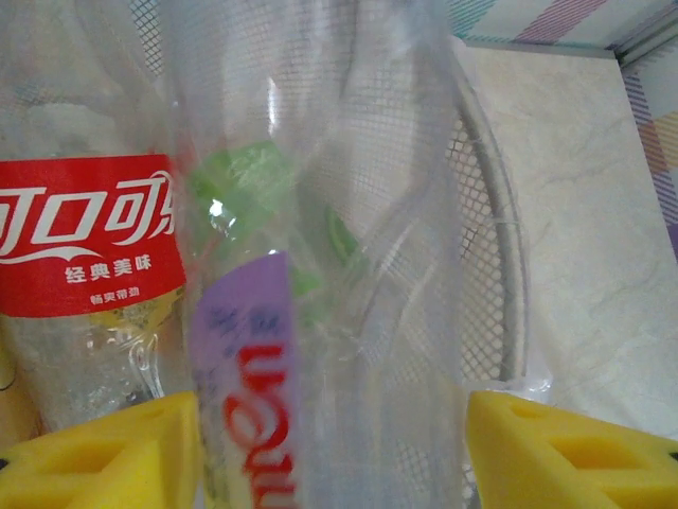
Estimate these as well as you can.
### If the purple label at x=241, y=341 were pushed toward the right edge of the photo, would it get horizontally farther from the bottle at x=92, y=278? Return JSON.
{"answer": "yes"}

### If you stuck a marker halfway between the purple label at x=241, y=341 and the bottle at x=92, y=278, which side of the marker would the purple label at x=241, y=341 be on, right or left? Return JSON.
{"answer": "right"}

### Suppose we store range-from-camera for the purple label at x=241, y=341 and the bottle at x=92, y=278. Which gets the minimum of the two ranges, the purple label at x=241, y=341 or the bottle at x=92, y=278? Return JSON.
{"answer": "the purple label"}

